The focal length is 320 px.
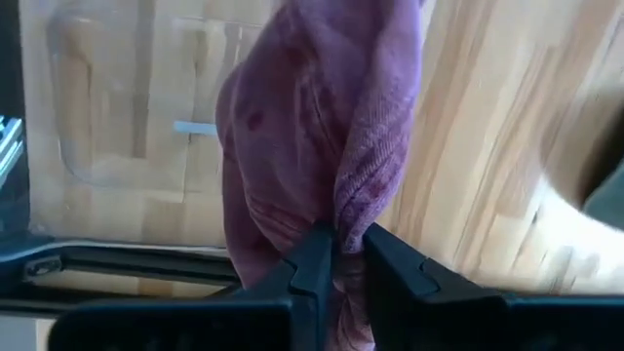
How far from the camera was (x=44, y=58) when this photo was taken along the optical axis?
0.805 feet

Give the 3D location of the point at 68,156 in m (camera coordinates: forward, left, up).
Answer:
(0.271, 0.216, 0.018)

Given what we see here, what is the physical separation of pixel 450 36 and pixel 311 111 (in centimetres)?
22.9

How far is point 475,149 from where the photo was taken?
1.038 feet

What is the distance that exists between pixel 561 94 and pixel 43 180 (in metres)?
0.492

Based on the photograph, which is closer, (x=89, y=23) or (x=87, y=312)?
(x=87, y=312)

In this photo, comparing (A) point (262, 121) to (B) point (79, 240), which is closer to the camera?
(A) point (262, 121)

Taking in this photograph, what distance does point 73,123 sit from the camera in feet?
0.862

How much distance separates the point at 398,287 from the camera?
6.7 cm

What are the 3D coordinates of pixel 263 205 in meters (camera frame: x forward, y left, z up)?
(0.122, 0.020, -0.011)

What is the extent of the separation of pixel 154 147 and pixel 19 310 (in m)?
0.193

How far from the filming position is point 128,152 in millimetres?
276

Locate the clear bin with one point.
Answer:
(116, 127)

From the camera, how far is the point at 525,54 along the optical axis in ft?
0.954

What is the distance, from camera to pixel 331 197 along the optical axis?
0.352ft

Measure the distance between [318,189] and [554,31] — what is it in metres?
0.314

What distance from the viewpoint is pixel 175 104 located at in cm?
26.8

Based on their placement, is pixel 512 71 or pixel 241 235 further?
pixel 512 71
